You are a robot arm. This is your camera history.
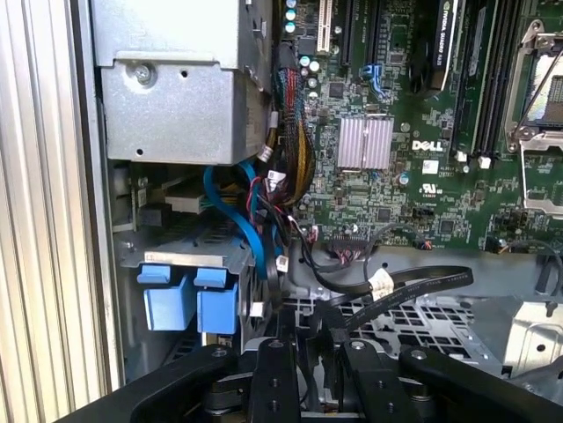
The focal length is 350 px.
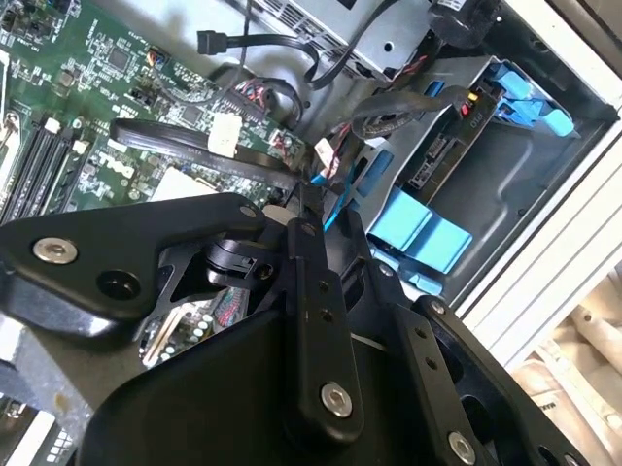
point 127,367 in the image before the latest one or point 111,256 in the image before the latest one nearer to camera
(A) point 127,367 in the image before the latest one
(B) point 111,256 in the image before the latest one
B
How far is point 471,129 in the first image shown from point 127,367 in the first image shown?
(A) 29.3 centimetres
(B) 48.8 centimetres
A
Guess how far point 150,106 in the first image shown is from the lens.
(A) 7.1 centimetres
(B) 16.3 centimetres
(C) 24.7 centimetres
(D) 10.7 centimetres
B
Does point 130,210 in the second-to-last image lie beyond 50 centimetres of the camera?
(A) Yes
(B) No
B
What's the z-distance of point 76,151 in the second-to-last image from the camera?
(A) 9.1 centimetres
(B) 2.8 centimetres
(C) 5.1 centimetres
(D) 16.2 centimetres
D
